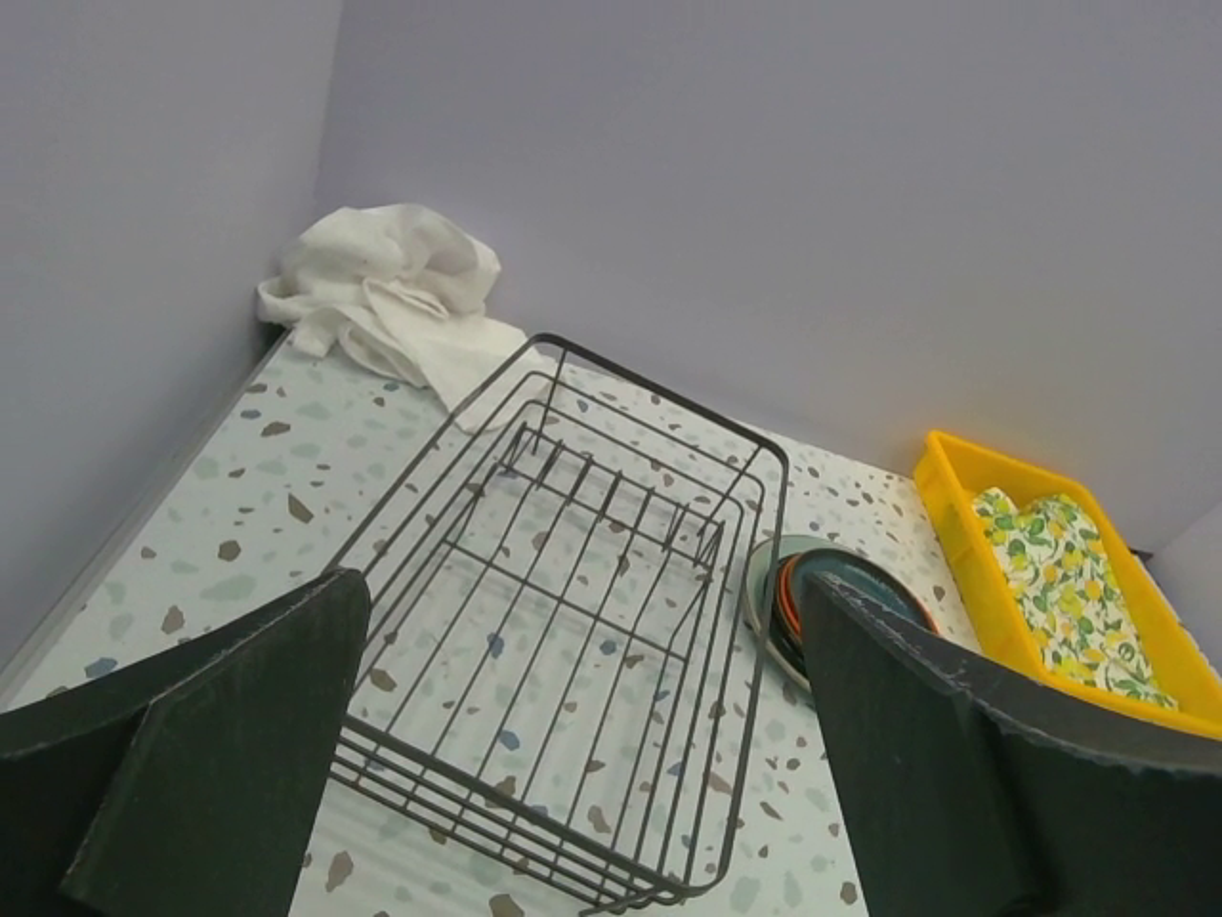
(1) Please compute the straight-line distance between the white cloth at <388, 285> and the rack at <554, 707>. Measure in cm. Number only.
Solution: 45.6
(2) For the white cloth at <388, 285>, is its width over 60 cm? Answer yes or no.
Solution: no
